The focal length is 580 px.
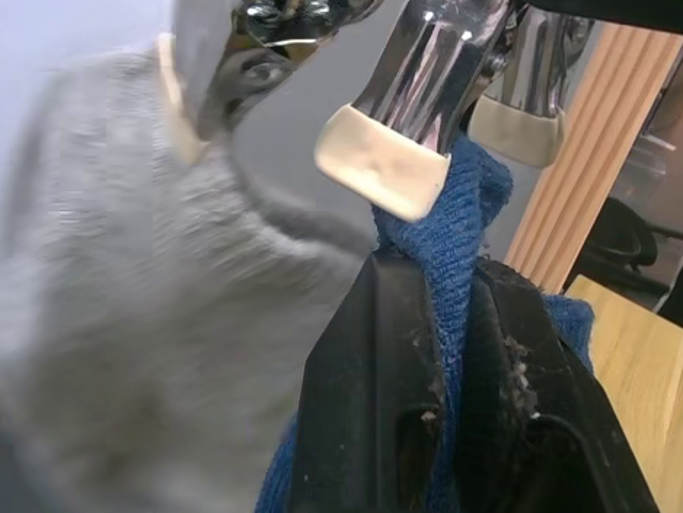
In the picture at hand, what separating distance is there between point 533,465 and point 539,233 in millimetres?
345

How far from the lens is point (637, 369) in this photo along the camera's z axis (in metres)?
0.375

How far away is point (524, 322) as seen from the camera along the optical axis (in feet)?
0.240

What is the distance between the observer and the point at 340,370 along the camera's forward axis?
6.6 centimetres

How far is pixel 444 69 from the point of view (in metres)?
0.077

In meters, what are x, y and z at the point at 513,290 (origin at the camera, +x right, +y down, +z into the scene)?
(0.024, 0.005, 0.079)

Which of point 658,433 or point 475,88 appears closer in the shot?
point 475,88

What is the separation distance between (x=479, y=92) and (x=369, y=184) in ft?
0.069

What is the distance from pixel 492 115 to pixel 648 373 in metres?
0.319

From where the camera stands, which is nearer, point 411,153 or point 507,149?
point 411,153

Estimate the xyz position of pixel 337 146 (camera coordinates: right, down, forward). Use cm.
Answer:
(-0.1, -1.6, 8.6)

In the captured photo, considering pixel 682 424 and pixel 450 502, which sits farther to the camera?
pixel 682 424

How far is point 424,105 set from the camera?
8.0 cm

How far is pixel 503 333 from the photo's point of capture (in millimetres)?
71

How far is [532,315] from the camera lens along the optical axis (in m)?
0.075

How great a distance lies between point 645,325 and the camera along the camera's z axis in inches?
16.20

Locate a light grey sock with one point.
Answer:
(111, 324)

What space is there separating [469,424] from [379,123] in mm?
43

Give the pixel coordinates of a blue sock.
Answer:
[472, 210]

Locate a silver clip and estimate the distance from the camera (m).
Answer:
[408,89], 0.080 m
